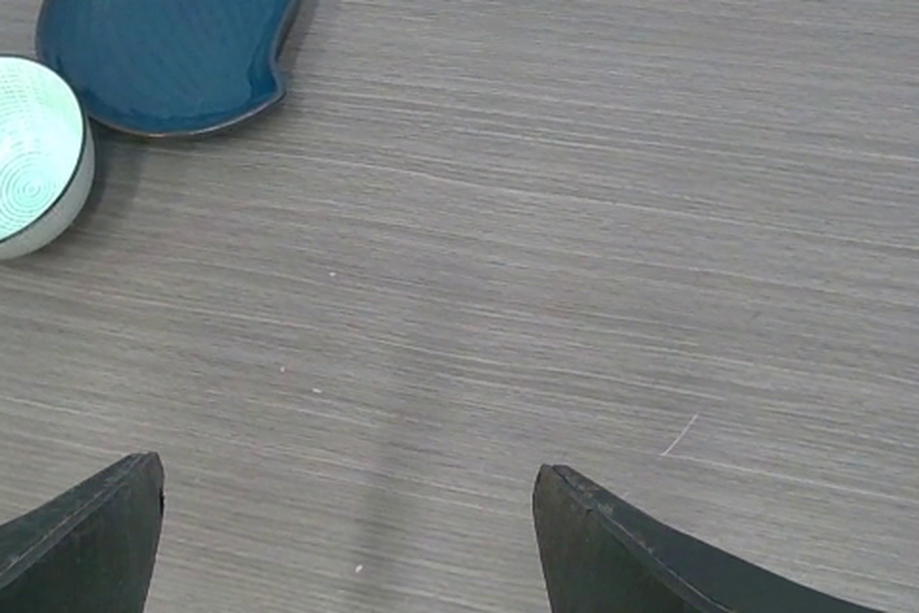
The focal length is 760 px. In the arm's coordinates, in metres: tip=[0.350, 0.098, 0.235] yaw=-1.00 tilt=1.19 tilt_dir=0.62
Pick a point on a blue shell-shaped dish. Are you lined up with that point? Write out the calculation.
Blue shell-shaped dish: at (160, 24)
Where the gripper would land if lowered vertically: (406, 573)
Error right in the picture ≈ -0.137 m
Error up in the picture ≈ 0.307 m
Picture right, in the arm's axes = (cos(yaw), sin(yaw)) = (cos(-1.00), sin(-1.00)) = (0.540, -0.841)
Picture up, in the arm's axes = (-sin(yaw), cos(yaw)) = (0.841, 0.540)
Move = error right * picture right + error up * picture up = -0.137 * (0.540, -0.841) + 0.307 * (0.841, 0.540) = (0.184, 0.281) m
Goal = tip + move = (0.350, 0.098) + (0.184, 0.281) = (0.534, 0.379) m
Length of the move = sqrt(0.184^2 + 0.281^2) = 0.336 m
Lined up (within 0.02 m)? 0.336 >= 0.02, so no
